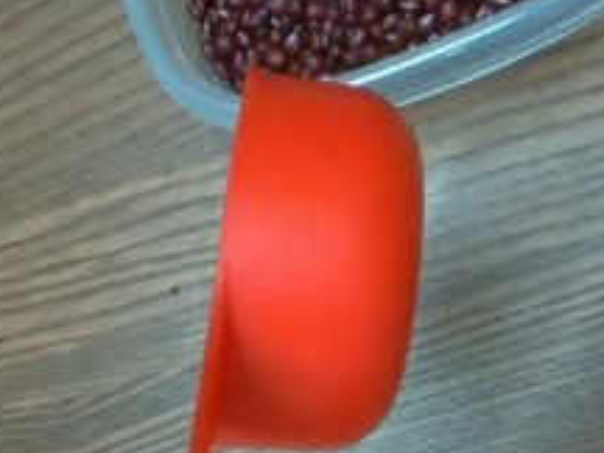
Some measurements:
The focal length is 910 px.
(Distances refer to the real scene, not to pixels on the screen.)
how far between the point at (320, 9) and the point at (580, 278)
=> 122 mm
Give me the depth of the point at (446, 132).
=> 321 mm
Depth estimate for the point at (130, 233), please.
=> 343 mm
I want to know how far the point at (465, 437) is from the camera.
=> 311 mm
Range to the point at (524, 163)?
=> 315 mm
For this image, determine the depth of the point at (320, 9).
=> 285 mm
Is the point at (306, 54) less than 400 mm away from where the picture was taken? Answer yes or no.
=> yes
